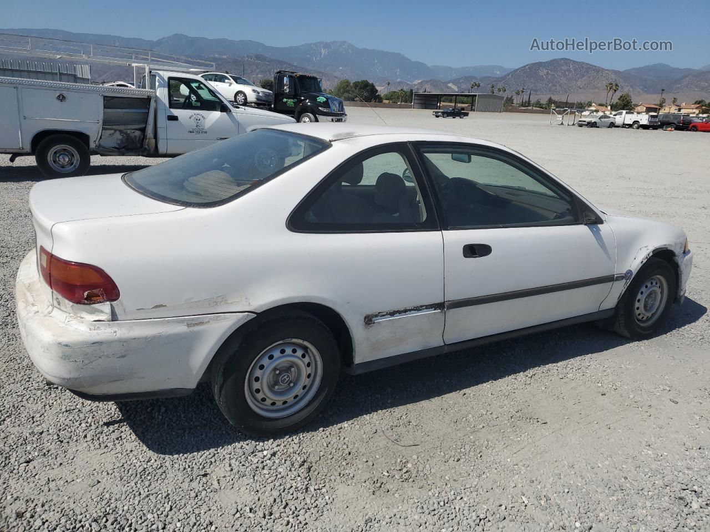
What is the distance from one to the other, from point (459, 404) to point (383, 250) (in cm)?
112

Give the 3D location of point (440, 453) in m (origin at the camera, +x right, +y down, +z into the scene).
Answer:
(0.45, 0.98, 2.94)

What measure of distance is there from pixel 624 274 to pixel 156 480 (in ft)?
11.1

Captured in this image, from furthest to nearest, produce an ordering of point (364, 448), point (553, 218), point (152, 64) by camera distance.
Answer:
point (152, 64), point (553, 218), point (364, 448)

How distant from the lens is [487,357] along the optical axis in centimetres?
406

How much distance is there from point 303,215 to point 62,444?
1.66m

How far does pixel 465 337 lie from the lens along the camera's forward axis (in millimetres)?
3477

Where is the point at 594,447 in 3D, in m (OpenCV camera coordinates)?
(1.31, 0.99, 3.06)

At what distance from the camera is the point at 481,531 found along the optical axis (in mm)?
2428

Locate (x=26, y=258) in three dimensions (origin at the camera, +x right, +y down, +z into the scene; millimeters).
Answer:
(-1934, -44, 3297)

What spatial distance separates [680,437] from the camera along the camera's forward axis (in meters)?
3.19

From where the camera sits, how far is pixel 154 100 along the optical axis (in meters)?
10.5

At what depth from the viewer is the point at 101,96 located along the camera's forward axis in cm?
973

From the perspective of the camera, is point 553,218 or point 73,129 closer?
point 553,218

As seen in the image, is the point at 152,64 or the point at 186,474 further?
the point at 152,64

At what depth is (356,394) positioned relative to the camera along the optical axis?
348 cm

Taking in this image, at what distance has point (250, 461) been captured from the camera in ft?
9.13

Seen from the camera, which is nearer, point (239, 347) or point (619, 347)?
point (239, 347)

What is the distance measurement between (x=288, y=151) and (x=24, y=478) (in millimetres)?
2107

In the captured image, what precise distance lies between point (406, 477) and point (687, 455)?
61.7 inches

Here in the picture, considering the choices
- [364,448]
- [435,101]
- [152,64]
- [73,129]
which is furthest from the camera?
[435,101]

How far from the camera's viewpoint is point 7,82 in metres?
8.80

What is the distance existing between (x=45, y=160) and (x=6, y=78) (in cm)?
140
